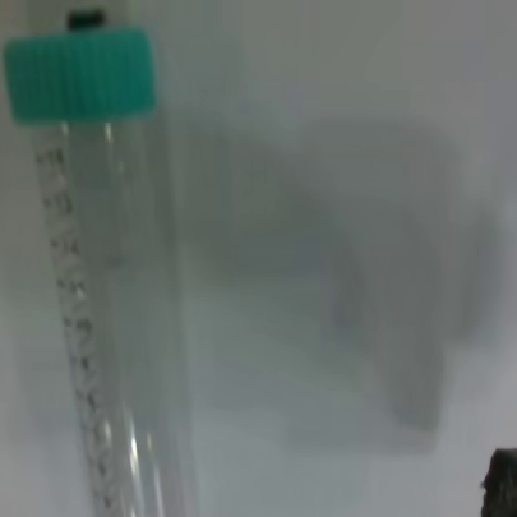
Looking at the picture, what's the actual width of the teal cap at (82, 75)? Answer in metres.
0.013 metres
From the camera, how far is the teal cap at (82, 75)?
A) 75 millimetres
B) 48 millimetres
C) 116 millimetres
C) 116 millimetres
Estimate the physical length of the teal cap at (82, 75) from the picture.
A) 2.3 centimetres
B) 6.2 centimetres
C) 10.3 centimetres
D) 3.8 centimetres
A) 2.3 centimetres
